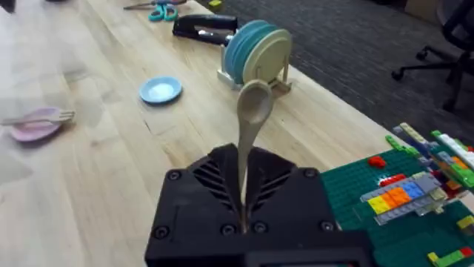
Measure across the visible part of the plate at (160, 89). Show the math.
Actual size ≈ 7.7 cm
Edges: (139, 93), (181, 87)
Apparent size = √((181 − 139)² + (93 − 87)²) = 42 px
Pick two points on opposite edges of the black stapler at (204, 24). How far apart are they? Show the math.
Actual size ≈ 5.8 cm
Edges: (203, 41), (206, 15)
Apparent size = √((206 − 203)² + (41 − 15)²) = 26 px
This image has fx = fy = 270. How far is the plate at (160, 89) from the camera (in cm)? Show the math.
Distance from the camera = focal length × actual size ÷ apparent size = 270 × 7.7 ÷ 42 = 49.5 cm
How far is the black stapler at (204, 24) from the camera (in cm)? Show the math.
Distance from the camera = focal length × actual size ÷ apparent size = 270 × 5.8 ÷ 26 = 60.2 cm
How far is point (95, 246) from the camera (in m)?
0.32
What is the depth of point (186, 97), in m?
0.51
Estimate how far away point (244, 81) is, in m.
0.46
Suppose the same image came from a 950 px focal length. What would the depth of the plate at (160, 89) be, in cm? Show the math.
Distance from the camera = focal length × actual size ÷ apparent size = 950 × 7.7 ÷ 42 = 174.2 cm
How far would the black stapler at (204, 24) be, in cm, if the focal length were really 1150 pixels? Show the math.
Distance from the camera = focal length × actual size ÷ apparent size = 1150 × 5.8 ÷ 26 = 256.5 cm
